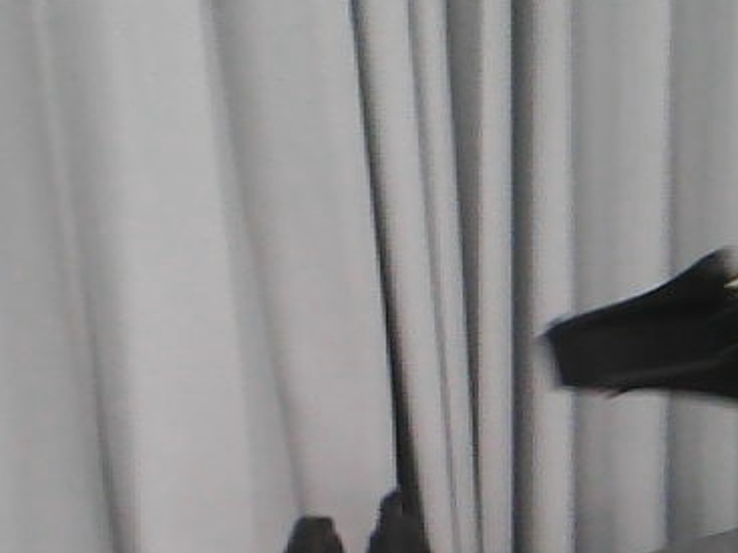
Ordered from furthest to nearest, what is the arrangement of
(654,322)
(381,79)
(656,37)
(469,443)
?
(656,37) > (469,443) > (381,79) > (654,322)

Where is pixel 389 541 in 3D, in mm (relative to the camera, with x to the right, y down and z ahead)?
(2, 28, 103)

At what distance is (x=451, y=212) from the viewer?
795 mm

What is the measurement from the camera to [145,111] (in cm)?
64.4

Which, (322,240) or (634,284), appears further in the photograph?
(634,284)

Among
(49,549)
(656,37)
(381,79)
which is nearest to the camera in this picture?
(49,549)

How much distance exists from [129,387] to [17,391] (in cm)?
8.0

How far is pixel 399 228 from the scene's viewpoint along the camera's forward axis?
2.533ft

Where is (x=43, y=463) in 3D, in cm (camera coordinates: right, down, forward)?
(-20.5, 11.8, 62.0)

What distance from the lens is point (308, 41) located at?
0.731m

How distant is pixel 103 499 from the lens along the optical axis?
0.665 metres

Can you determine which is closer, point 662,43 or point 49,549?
point 49,549

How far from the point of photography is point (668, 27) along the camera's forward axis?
2.916 feet

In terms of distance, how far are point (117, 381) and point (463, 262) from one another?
30.6cm

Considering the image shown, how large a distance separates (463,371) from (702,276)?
0.502m

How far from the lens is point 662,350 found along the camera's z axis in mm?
330

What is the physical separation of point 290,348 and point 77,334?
0.166 meters

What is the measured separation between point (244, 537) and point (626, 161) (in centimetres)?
47.2

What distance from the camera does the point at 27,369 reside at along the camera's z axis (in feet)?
2.005

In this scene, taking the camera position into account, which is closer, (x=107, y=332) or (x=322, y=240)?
(x=107, y=332)

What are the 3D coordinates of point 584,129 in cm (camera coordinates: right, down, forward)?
(18.8, -12.8, 87.7)

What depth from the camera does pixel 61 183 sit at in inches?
25.63

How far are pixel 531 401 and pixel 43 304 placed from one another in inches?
16.86
